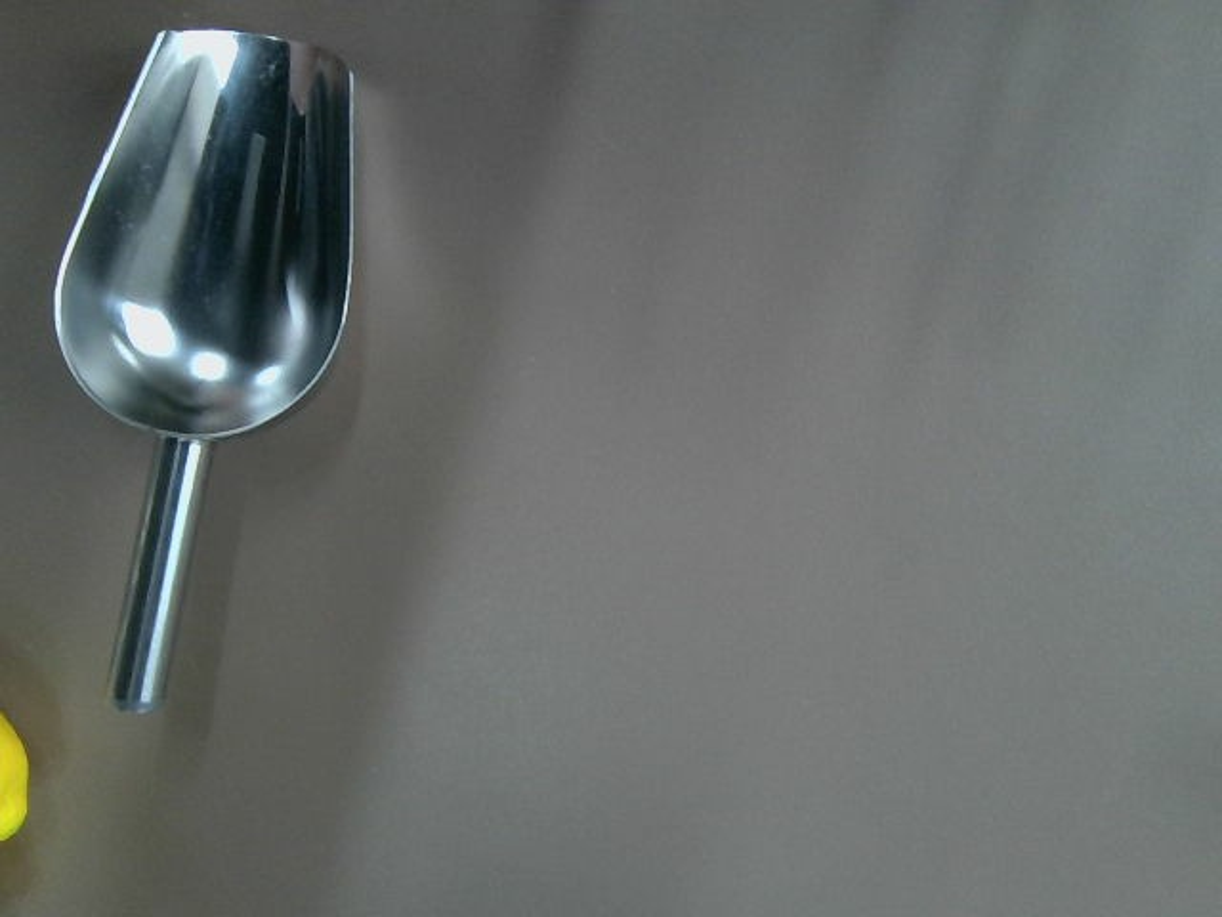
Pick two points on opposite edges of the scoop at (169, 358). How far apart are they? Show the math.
Physical size ≈ 8.2 cm
Opposite edges: (56, 314), (291, 406)
Apparent size = √((291 - 56)² + (406 - 314)²) = 252 px
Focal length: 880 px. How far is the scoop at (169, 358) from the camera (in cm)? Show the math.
Distance = focal length · physical size / apparent size = 880 · 8.2 / 252 = 28.6 cm
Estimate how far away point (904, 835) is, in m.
0.355
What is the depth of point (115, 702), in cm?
29.2
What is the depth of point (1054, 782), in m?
0.350
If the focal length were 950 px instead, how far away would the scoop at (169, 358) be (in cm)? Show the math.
Distance = focal length · physical size / apparent size = 950 · 8.2 / 252 = 30.9 cm
